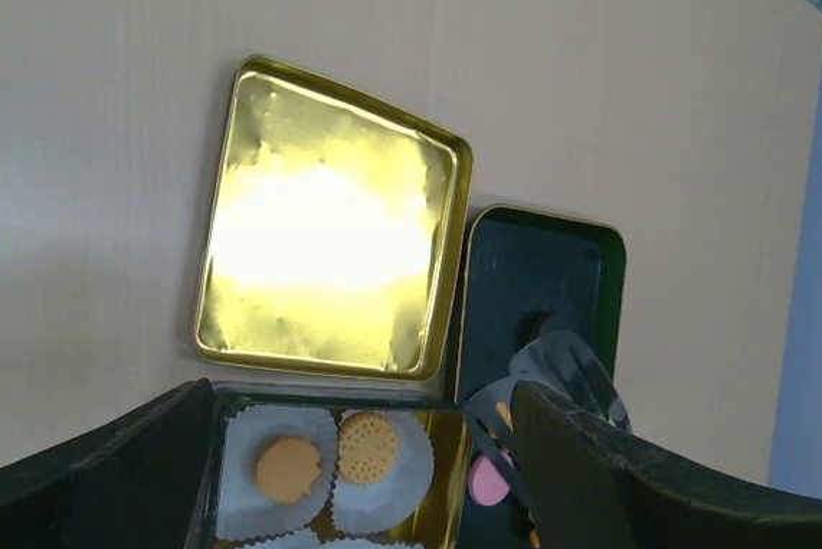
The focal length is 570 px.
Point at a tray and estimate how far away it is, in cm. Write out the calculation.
Pixel: (333, 252)
Edge pixels: (312, 372), (361, 92)
Apparent size = √((361 − 312)² + (372 − 92)²) = 284 px
Physical size ≈ 18.0 cm
Depth = focal length × physical size ÷ apparent size = 570 × 18.0 ÷ 284 = 36.1 cm
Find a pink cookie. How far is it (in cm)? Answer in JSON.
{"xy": [487, 486], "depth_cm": 44.4}
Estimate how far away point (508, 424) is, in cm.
43.2
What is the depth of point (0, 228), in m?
0.269
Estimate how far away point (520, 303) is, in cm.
45.6
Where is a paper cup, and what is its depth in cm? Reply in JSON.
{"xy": [246, 515], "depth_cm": 33.6}
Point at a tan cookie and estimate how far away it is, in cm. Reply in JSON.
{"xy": [369, 443], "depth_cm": 37.5}
